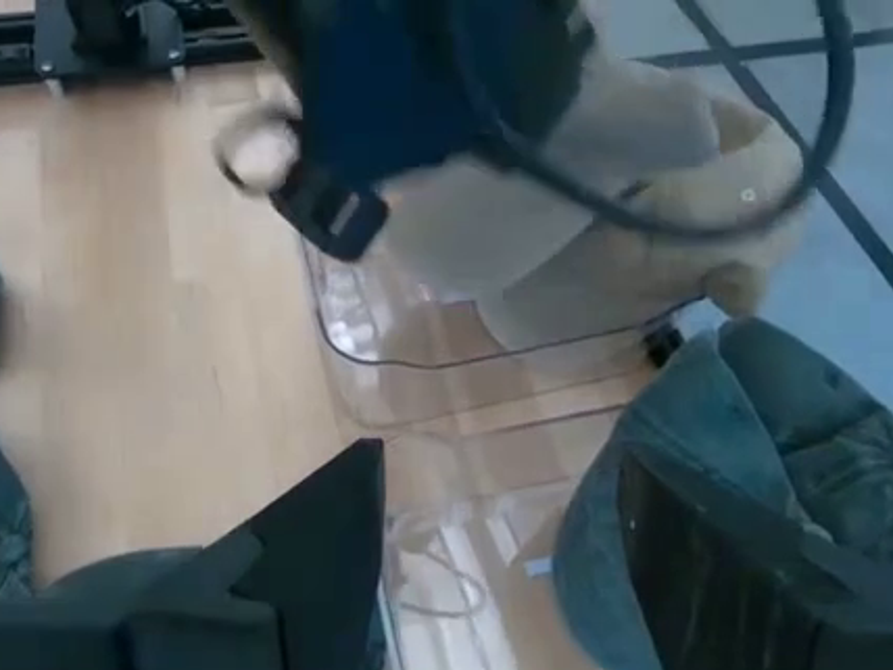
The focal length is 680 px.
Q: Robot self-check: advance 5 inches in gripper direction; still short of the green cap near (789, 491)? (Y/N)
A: Y
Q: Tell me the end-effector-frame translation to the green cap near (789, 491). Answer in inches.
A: right: 6.1 inches; down: 4.1 inches; forward: 7.1 inches
